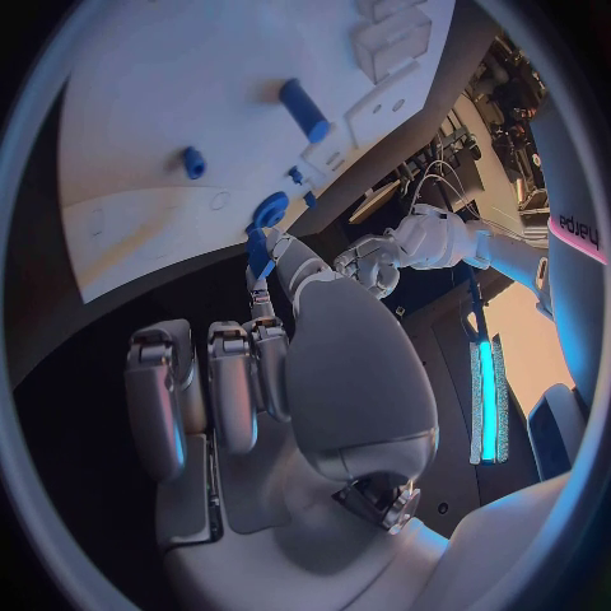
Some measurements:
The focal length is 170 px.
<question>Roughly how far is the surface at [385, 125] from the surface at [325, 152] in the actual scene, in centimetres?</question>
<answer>12.3</answer>
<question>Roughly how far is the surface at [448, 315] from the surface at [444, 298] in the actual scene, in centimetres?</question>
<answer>46.0</answer>
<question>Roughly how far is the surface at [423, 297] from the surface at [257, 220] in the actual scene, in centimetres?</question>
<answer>311.3</answer>
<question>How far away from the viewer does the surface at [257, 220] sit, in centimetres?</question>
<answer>23.7</answer>
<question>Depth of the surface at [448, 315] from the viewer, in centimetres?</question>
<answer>190.2</answer>
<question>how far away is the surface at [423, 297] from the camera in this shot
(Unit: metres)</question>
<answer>2.482</answer>
